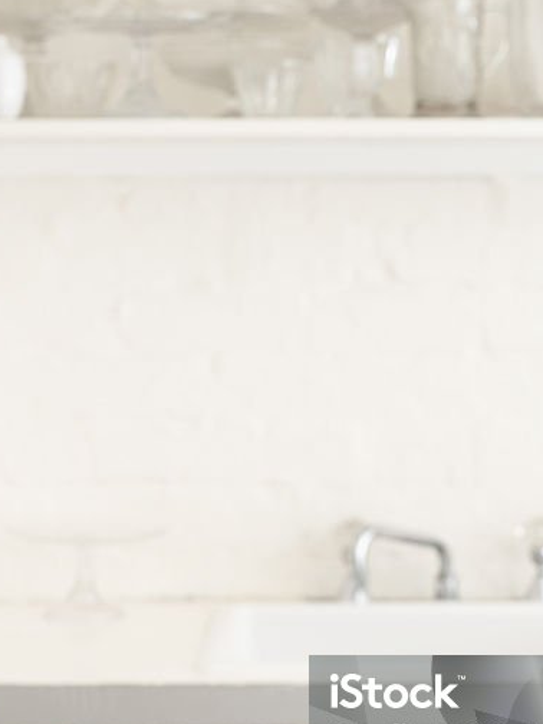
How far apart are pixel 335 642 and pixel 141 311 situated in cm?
65

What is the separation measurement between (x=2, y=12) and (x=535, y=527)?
3.97 ft

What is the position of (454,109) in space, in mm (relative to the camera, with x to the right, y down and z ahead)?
(285, -391, 2789)

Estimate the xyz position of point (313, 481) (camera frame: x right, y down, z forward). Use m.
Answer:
(0.07, 0.21, 3.07)

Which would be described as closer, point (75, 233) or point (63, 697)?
point (63, 697)

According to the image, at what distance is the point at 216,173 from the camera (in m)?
2.95

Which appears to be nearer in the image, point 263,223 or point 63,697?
point 63,697

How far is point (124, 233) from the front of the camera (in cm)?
306

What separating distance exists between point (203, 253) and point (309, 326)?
219 mm

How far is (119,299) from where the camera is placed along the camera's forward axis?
3.07 meters

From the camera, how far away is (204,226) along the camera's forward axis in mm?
3059

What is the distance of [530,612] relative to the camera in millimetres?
2920

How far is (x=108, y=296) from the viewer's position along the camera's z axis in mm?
3069

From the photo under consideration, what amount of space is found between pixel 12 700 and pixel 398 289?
103cm

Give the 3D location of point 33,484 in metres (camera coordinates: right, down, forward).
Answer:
(-0.41, 0.21, 3.09)

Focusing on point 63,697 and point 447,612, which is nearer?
point 63,697

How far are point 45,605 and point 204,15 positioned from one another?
103 cm

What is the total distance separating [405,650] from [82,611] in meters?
0.54

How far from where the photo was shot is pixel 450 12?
2.75 metres

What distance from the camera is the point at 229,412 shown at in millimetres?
3071

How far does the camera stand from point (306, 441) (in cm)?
307
